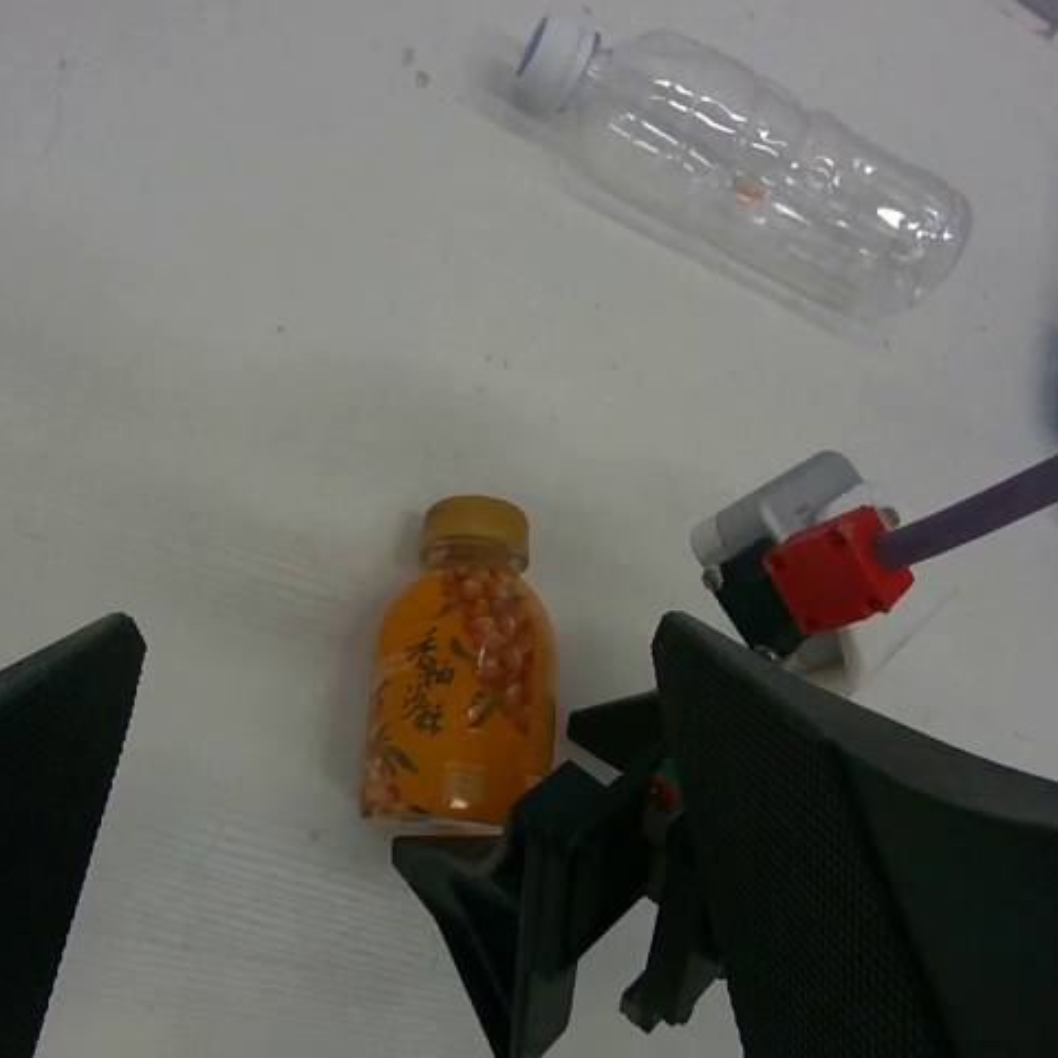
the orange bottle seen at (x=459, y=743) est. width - 6.1 centimeters
